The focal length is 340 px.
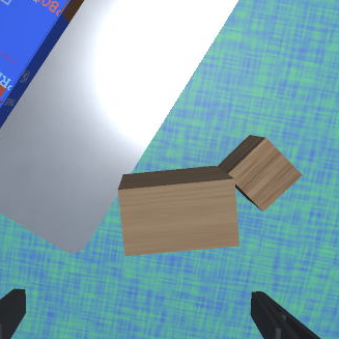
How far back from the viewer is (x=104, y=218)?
33.0 cm

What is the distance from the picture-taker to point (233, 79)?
31.9 cm

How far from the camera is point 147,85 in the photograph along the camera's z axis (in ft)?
1.028

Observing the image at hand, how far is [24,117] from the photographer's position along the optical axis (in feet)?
1.012

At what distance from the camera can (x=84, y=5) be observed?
298 millimetres

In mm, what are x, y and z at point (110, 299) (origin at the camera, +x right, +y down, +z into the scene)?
(-60, 131, 343)

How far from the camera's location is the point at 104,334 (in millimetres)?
348

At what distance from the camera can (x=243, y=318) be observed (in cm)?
35.6

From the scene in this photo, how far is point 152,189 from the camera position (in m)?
0.257

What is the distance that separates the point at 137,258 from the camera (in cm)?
33.8
